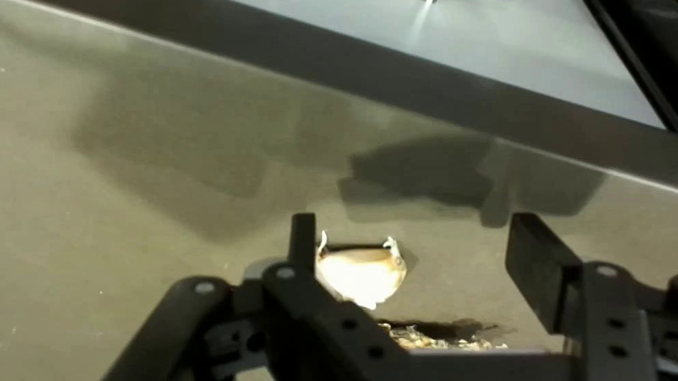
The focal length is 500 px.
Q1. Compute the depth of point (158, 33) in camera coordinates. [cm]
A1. roughly 15.1 cm

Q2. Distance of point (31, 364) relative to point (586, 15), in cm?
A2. roughly 40.4 cm

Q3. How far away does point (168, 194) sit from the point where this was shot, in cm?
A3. roughly 19.4 cm

